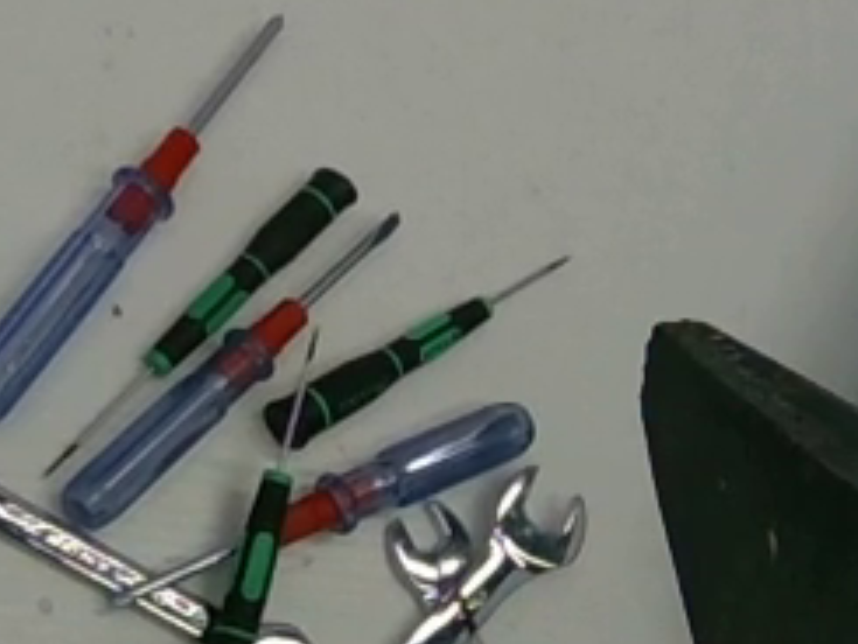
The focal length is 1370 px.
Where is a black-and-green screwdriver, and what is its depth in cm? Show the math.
Pixel: (323, 197)
Endpoints: (42, 472), (345, 177)
Size in the image = √((345 − 42)² + (472 − 177)²) = 423 px
Real size ≈ 14.5 cm
Distance = focal length × real size ÷ size in the image = 1370 × 14.5 ÷ 423 = 47.0 cm
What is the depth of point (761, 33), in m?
0.61
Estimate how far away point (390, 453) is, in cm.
45.0
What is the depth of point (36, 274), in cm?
43.9
